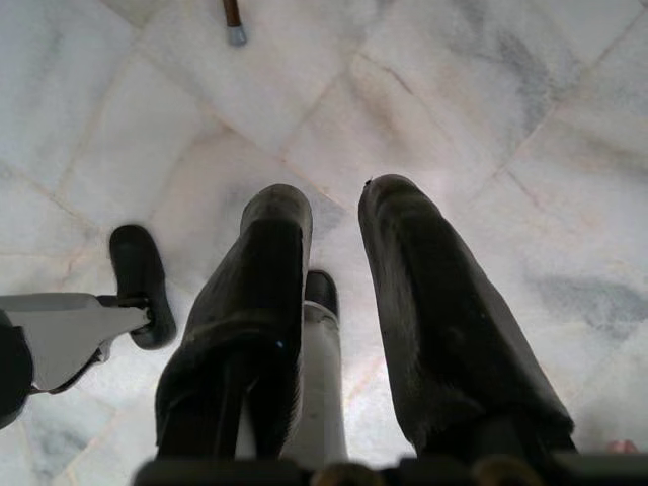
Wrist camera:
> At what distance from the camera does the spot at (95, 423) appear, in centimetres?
Maybe 67.3 centimetres.
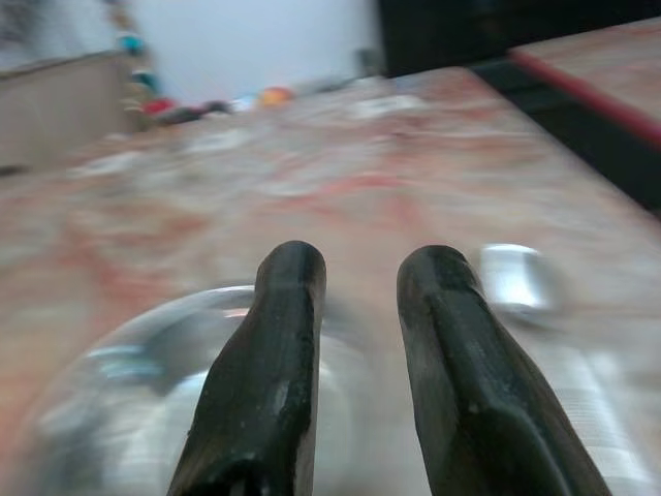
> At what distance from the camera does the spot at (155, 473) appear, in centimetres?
Maybe 18.7 centimetres.
